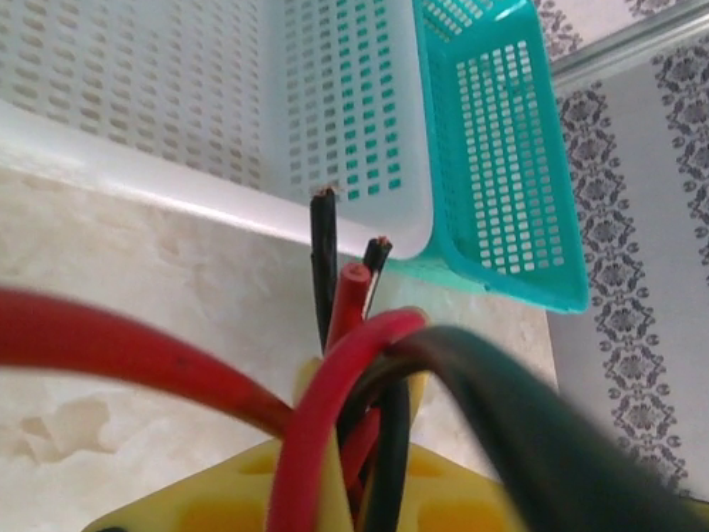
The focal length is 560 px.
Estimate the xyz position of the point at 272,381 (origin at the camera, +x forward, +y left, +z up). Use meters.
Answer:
(0.348, 0.052, -0.072)

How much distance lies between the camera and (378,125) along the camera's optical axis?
0.354 meters

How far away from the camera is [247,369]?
335 mm

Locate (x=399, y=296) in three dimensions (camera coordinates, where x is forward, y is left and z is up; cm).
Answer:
(47.7, -3.8, -2.6)

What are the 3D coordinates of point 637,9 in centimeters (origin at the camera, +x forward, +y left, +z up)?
(71.1, -35.6, 32.3)

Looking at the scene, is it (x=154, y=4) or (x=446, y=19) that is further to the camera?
(x=446, y=19)

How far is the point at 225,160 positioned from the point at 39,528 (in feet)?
0.724

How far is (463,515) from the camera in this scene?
0.230 feet

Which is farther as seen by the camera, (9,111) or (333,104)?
(333,104)

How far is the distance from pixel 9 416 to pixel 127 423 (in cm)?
5.4

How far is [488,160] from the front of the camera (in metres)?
0.594

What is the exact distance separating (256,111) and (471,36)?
0.345 metres

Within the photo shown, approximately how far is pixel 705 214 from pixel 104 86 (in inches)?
26.63

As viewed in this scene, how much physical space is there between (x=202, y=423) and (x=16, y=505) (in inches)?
3.85

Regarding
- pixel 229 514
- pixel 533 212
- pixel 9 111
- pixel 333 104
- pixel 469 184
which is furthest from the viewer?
pixel 469 184

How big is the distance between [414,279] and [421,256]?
5.38 inches

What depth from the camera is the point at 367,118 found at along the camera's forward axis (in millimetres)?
359

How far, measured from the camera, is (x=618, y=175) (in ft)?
2.469

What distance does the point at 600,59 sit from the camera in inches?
30.11

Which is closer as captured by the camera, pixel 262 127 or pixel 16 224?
pixel 16 224

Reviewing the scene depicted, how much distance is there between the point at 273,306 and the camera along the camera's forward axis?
14.30 inches

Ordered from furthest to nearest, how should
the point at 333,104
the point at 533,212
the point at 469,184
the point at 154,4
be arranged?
the point at 469,184
the point at 533,212
the point at 333,104
the point at 154,4

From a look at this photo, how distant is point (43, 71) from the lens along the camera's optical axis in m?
0.270
